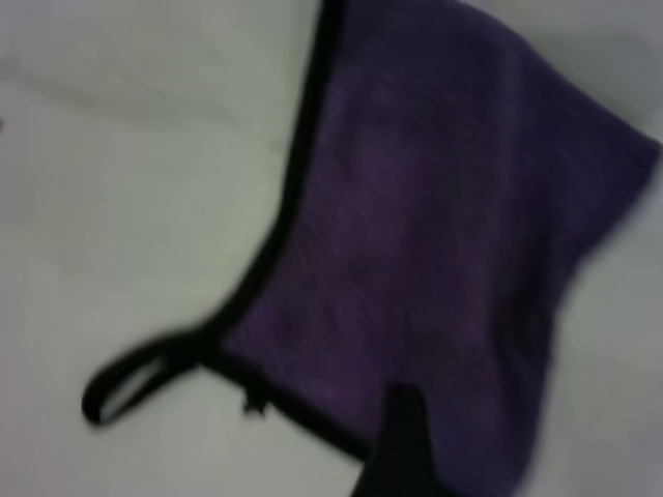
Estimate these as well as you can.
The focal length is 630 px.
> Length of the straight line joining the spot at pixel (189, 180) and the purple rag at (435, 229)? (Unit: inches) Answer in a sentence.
The straight-line distance between the spot at pixel (189, 180) and the purple rag at (435, 229) is 3.2 in.
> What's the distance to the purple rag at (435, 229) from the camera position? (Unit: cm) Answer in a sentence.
Looking through the camera, the purple rag at (435, 229) is about 19.4 cm away.
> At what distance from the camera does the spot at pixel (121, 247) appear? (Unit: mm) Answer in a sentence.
Seen from the camera, the spot at pixel (121, 247) lies at a depth of 208 mm.
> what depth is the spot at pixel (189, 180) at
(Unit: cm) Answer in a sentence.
Measured from the camera, the spot at pixel (189, 180) is 20.5 cm away.
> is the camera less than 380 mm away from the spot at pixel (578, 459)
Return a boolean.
true
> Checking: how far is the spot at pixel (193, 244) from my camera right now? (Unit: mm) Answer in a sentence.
The range from the camera to the spot at pixel (193, 244) is 207 mm.
